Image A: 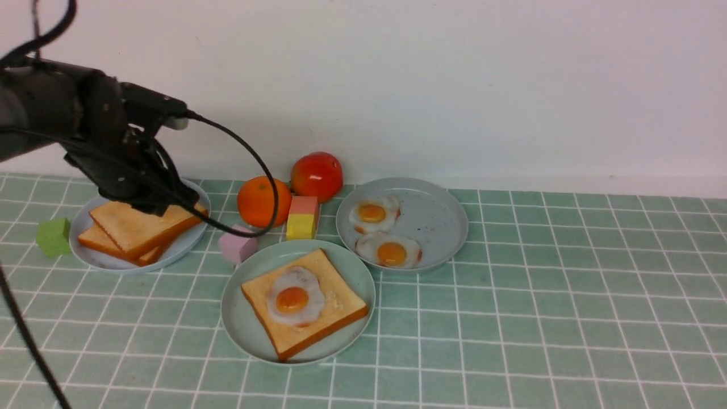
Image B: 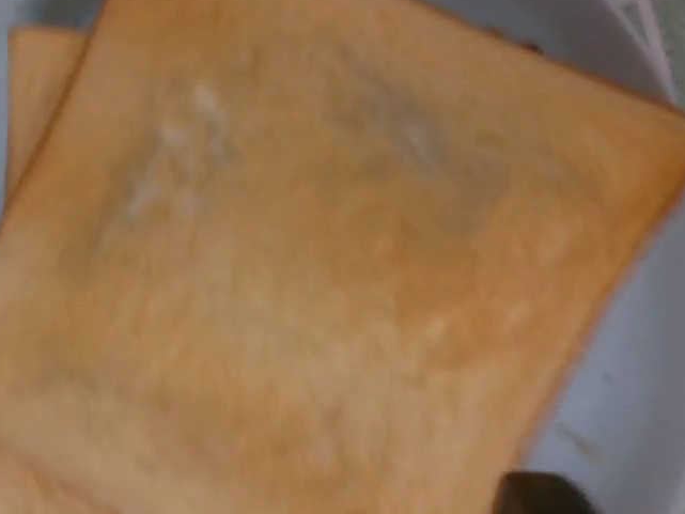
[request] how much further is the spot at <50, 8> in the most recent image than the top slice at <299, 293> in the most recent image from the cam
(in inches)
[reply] 1.7
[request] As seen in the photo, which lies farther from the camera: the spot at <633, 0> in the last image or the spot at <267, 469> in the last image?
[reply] spot at <633, 0> in the last image
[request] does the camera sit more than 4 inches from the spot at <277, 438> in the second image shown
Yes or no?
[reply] yes
